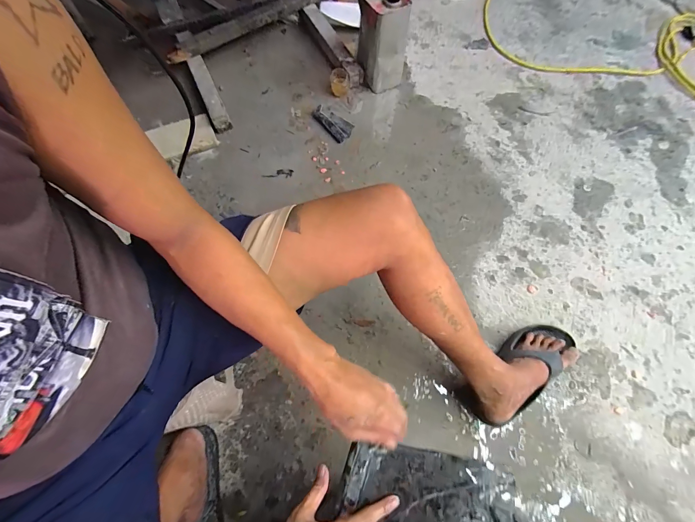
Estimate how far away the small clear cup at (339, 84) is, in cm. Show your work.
Edges: (338, 67), (341, 98)
Physical size ≈ 9.9 cm
Size in the image = √((341 - 338)² + (98 - 67)²) = 31 px
Focal length ≈ 310 px
Distance = focal length · physical size / size in the image = 310 · 9.9 / 31 = 99.0 cm
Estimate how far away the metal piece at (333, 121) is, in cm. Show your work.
Edges: (316, 107), (349, 137)
Physical size ≈ 13.8 cm
Size in the image = √((349 - 316)² + (137 - 107)²) = 45 px
Distance = focal length · physical size / size in the image = 310 · 13.8 / 45 = 95.1 cm
